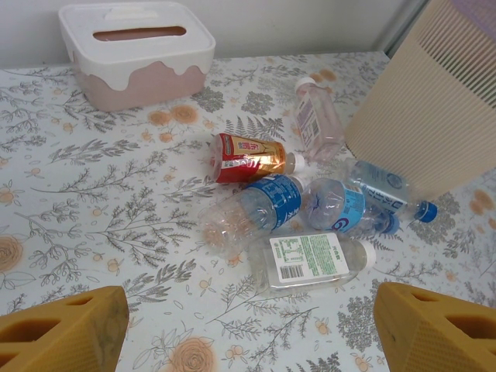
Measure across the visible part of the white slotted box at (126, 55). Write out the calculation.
True size ≈ 19.6 cm
Edge pixels: (69, 60), (215, 48)
Size in pixels = √((215 − 69)² + (60 − 48)²) = 146 px
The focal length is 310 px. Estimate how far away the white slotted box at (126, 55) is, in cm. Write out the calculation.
Distance from the camera = focal length × true size / size in pixels = 310 × 19.6 / 146 = 41.6 cm
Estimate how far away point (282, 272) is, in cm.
33.6
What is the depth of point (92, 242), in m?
0.334
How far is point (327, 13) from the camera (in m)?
0.696
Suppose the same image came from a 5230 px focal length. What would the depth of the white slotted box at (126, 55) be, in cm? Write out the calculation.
Distance from the camera = focal length × true size / size in pixels = 5230 × 19.6 / 146 = 702.1 cm
